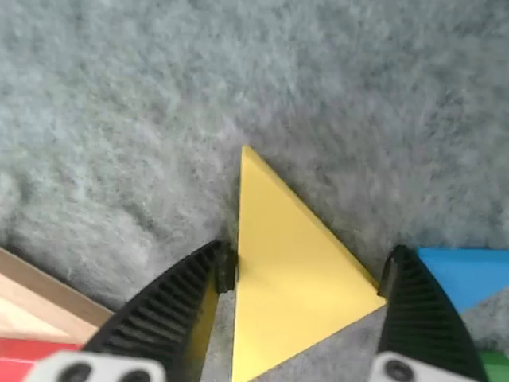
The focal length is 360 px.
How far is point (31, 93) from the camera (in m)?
0.097
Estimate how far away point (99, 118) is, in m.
0.100
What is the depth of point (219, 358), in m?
0.138
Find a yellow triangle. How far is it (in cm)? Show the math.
Pixel: (305, 288)
Edge pixels: (238, 264), (364, 269)
Span in the image = sqrt((364 - 238)^2 + (269 - 264)^2) = 126 px
Actual span: about 4.0 cm
Depth = focal length * actual span / span in the image = 360 * 4.0 / 126 = 11.4 cm
